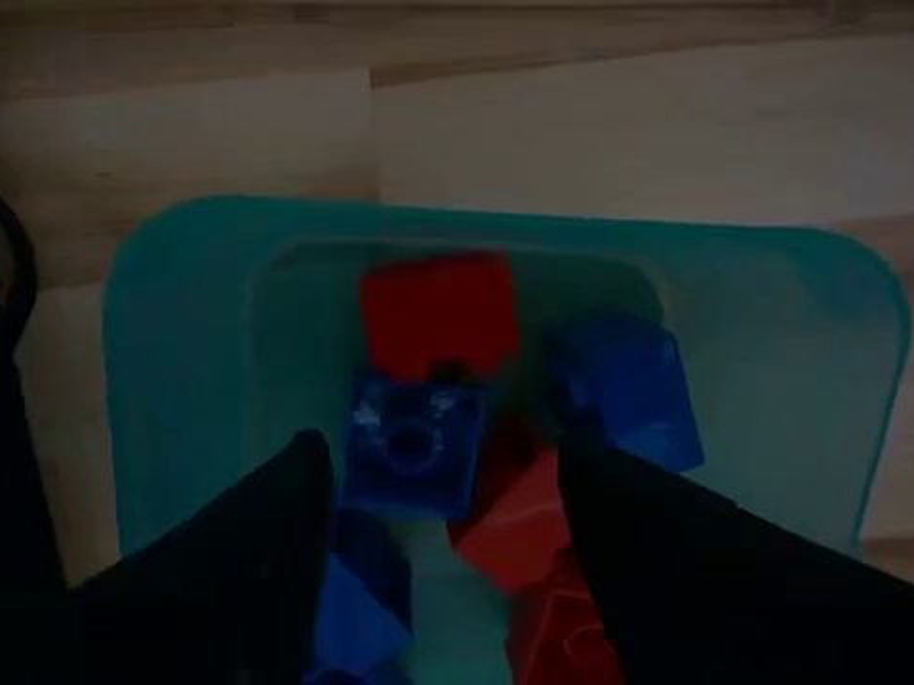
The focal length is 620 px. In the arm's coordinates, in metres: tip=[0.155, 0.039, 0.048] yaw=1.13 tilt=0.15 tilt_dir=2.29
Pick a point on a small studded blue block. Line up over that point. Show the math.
Small studded blue block: pixel (414, 442)
Where the gripper would land: (432, 407)
Offset right in the picture ≈ -0.004 m
Offset up in the picture ≈ -0.010 m
Picture right, in the arm's axes = (cos(yaw), sin(yaw)) = (cos(1.13), sin(1.13)) = (0.427, 0.904)
Picture up, in the arm's axes = (-sin(yaw), cos(yaw)) = (-0.904, 0.427)
Move = offset right × picture right + offset up × picture up = -0.004 × (0.427, 0.904) + (-0.010) × (-0.904, 0.427) = (0.007, -0.008) m
New position = tip + move = (0.155, 0.039) + (0.007, -0.008) = (0.162, 0.031) m
Distance to move = √(0.007² + (-0.008)²) = 0.011 m
Lined up to begin with (within 0.02 m)? 0.011 < 0.02, so yes
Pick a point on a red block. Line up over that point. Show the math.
Red block: pixel (437, 311)
Where the gripper would land: (432, 407)
Offset right in the picture ≈ 0.000 m
Offset up in the picture ≈ 0.021 m
Picture right, in the arm's axes = (cos(yaw), sin(yaw)) = (cos(1.13), sin(1.13)) = (0.427, 0.904)
Picture up, in the arm's axes = (-sin(yaw), cos(yaw)) = (-0.904, 0.427)
Move = offset right × picture right + offset up × picture up = 0.000 × (0.427, 0.904) + 0.021 × (-0.904, 0.427) = (-0.019, 0.009) m
New position = tip + move = (0.155, 0.039) + (-0.019, 0.009) = (0.136, 0.048) m
Distance to move = √((-0.019)² + 0.009²) = 0.021 m
Lined up to begin with (within 0.02 m)? 0.021 ≥ 0.02, so no
